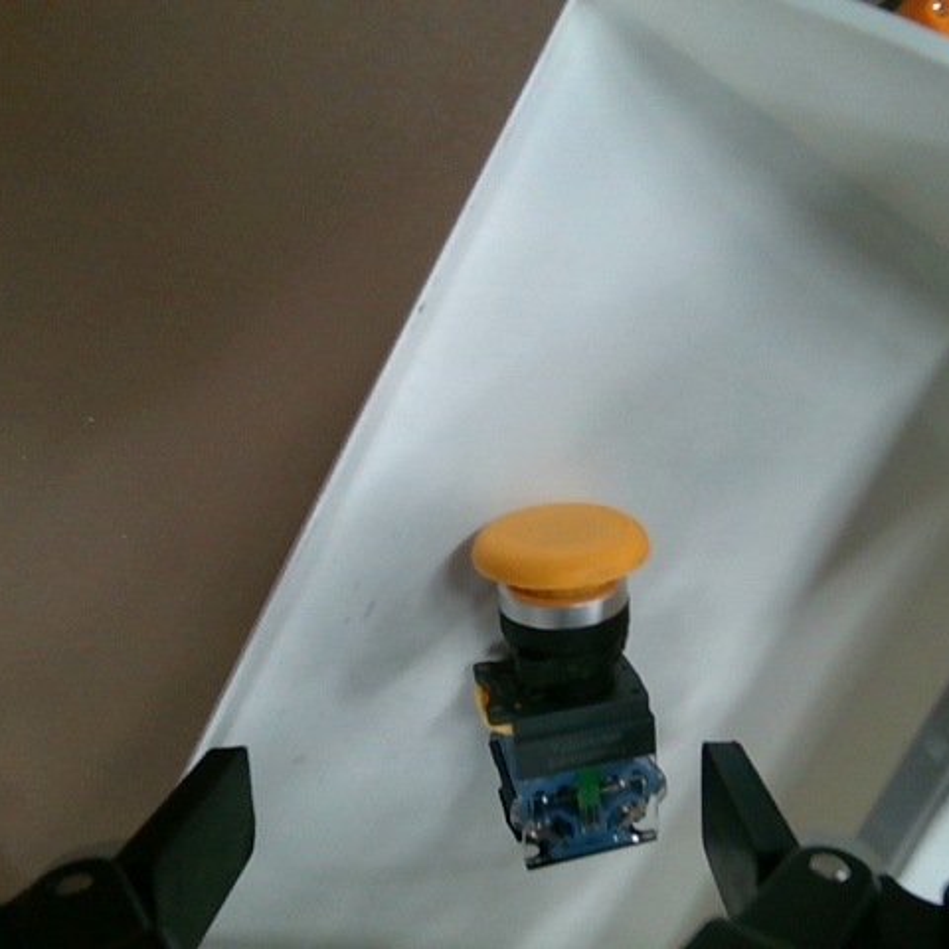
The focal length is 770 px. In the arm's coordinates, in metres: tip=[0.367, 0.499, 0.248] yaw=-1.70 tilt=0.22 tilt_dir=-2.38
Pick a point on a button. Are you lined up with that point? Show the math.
Button: at (562, 673)
Where the gripper would land: (460, 676)
Error right in the picture ≈ 0.020 m
Error up in the picture ≈ 0.015 m
Picture right, in the arm's axes = (cos(yaw), sin(yaw)) = (cos(-1.70), sin(-1.70)) = (-0.129, -0.992)
Picture up, in the arm's axes = (-sin(yaw), cos(yaw)) = (0.992, -0.129)
Move = error right × picture right + error up × picture up = 0.020 × (-0.129, -0.992) + 0.015 × (0.992, -0.129) = (0.012, -0.022) m
Target = tip + move = (0.367, 0.499) + (0.012, -0.022) = (0.379, 0.477) m
Length of the move = √(0.012² + (-0.022)²) = 0.025 m
Lined up (within 0.02 m)? 0.025 ≥ 0.02, so no
